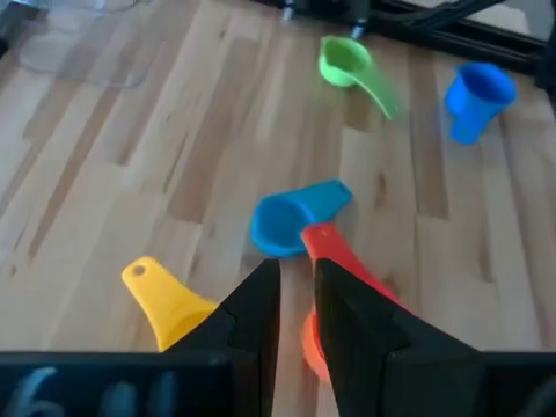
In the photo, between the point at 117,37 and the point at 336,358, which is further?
the point at 117,37

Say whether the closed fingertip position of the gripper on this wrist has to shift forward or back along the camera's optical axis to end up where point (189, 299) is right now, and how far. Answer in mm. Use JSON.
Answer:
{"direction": "forward", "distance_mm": 185}

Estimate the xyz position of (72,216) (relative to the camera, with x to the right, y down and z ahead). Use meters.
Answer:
(-0.195, 0.007, 0.347)

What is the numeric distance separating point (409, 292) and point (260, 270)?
1.050ft

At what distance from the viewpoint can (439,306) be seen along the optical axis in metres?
0.378

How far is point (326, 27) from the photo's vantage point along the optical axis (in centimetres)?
56.5

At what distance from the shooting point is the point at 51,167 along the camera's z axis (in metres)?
0.367

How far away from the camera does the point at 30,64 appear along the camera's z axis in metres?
0.419

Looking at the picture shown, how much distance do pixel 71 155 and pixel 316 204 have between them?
256mm

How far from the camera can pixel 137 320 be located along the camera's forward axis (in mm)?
315

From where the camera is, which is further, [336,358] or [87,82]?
[87,82]

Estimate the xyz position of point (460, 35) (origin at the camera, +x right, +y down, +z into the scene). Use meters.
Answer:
(0.287, -0.273, 0.597)

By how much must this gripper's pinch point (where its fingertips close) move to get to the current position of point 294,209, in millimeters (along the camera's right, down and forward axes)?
(10, -19, 262)

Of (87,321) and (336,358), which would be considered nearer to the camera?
(336,358)

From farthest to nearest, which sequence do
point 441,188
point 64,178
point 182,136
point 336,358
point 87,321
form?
point 441,188
point 182,136
point 64,178
point 87,321
point 336,358

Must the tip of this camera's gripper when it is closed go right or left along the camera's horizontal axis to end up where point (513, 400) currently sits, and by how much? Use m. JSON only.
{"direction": "right", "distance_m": 0.017}

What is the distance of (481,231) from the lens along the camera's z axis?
434 millimetres

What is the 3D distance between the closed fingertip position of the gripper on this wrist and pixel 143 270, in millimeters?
235

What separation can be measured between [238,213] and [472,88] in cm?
36.4

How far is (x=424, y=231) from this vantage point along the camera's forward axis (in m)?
0.419

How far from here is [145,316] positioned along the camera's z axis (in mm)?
317

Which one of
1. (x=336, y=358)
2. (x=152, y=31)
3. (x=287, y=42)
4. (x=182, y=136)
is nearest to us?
(x=336, y=358)

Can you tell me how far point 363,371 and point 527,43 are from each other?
0.722m

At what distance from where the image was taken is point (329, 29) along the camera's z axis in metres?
0.564

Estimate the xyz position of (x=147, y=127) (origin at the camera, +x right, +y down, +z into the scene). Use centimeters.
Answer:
(-14.5, -8.9, 41.3)

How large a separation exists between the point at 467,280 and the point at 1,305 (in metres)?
0.439
